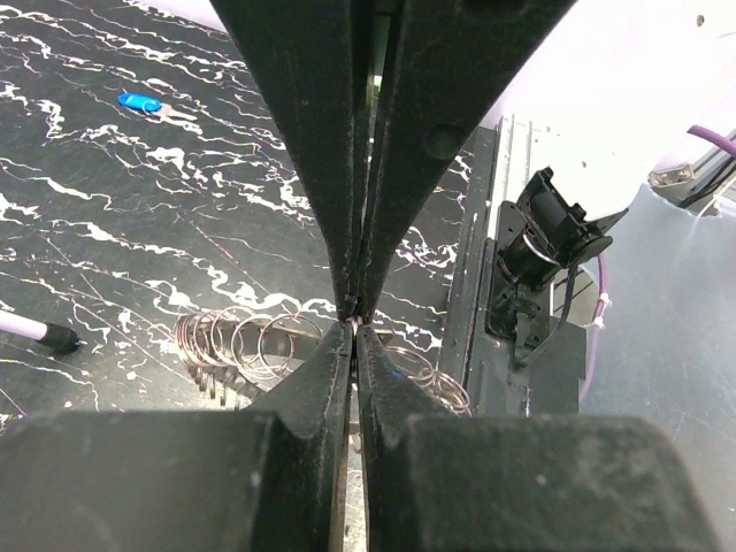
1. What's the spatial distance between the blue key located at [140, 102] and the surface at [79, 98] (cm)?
about 6.7 centimetres
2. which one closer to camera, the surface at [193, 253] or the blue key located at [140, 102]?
the surface at [193, 253]
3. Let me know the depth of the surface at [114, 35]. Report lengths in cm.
about 60.1 centimetres
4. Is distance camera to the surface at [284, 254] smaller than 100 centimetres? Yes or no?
yes
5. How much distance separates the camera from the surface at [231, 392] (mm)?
about 387 millimetres
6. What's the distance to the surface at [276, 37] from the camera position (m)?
about 0.068 metres
